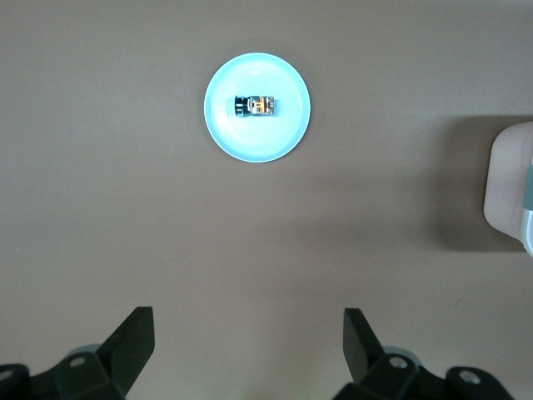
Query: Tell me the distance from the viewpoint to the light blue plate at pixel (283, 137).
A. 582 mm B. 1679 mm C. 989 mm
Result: A. 582 mm
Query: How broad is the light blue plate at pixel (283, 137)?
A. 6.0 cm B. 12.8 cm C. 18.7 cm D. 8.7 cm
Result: C. 18.7 cm
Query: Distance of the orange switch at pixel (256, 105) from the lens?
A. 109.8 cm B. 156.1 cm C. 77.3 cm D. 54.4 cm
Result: D. 54.4 cm
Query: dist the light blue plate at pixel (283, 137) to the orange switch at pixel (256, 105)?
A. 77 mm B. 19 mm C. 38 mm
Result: A. 77 mm
